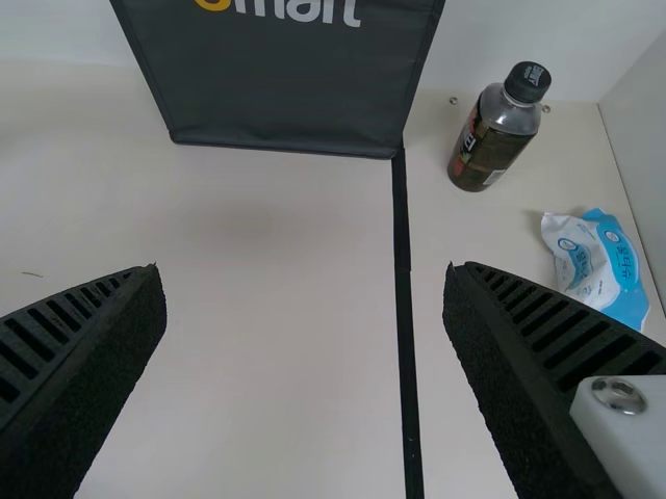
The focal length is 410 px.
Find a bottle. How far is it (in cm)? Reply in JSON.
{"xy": [505, 119], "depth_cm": 41.6}
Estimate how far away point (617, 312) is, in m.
0.434
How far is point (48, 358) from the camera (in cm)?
7.7
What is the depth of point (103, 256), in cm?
45.5
